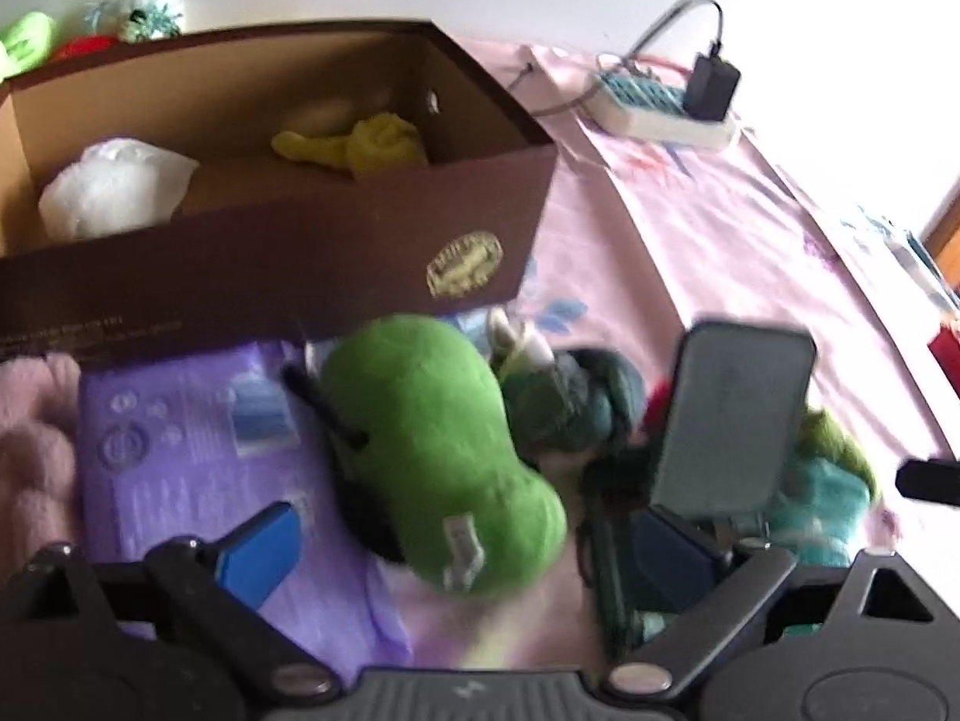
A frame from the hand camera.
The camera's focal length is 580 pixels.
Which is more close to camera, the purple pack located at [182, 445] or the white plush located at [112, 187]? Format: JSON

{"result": "purple pack"}

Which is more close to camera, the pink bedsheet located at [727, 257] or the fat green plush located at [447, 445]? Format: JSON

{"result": "fat green plush"}

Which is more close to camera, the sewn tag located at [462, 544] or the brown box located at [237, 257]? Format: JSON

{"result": "sewn tag"}

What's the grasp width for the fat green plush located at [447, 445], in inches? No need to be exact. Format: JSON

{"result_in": 2}

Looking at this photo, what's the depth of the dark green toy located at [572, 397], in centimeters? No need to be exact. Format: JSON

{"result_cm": 26}

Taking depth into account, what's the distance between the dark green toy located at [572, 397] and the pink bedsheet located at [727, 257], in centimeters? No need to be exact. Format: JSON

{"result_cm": 27}

